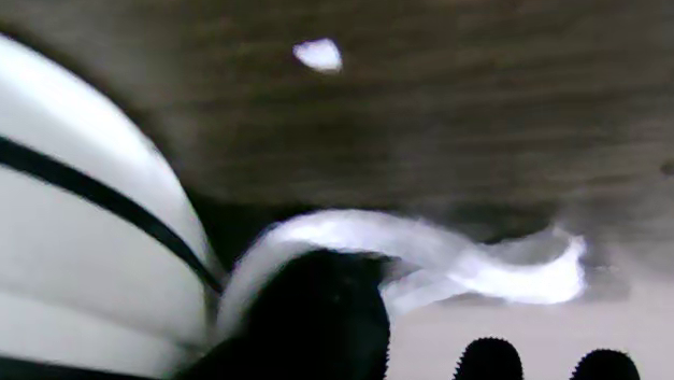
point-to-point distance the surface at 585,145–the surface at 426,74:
0.8 in
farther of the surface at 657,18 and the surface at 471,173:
the surface at 471,173
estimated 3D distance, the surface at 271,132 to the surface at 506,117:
1.0 in
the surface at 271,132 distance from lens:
2.6 in
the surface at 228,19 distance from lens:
1.9 in
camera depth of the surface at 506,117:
2.2 in
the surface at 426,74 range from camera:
2.1 in
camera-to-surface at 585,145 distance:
2.4 in
